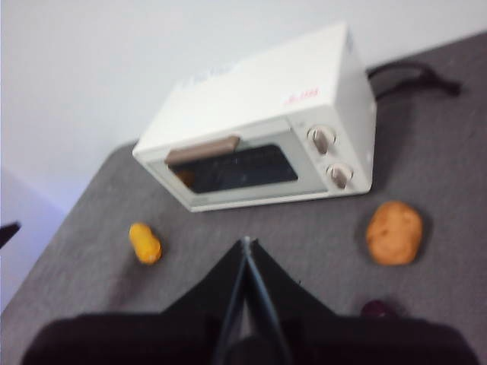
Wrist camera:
the orange-brown potato located at (394, 231) offset from the fingertips along pointing direction: 258 mm
sideways alignment to the orange-brown potato located at (394, 231): right 180 mm
